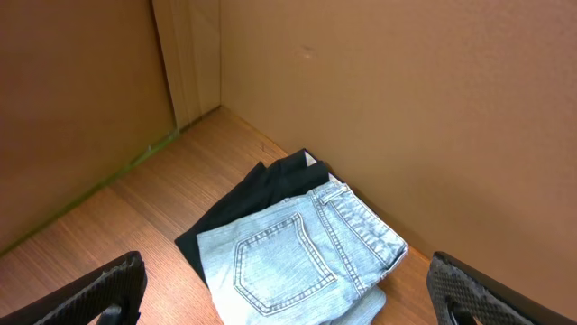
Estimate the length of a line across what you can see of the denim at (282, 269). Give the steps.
Real span: about 26.5 cm
Opposite edges: (213, 298), (388, 227)
Span in pixels = sqrt((388 - 213)^2 + (298 - 227)^2) = 189 px
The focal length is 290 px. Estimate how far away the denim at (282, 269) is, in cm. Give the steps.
Distance = focal length * real span / span in pixels = 290 * 26.5 / 189 = 40.7 cm
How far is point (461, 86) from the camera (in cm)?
30.5
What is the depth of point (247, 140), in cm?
62.4
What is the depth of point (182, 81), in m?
0.544
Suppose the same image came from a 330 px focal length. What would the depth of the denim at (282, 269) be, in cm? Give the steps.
Distance = focal length * real span / span in pixels = 330 * 26.5 / 189 = 46.3 cm
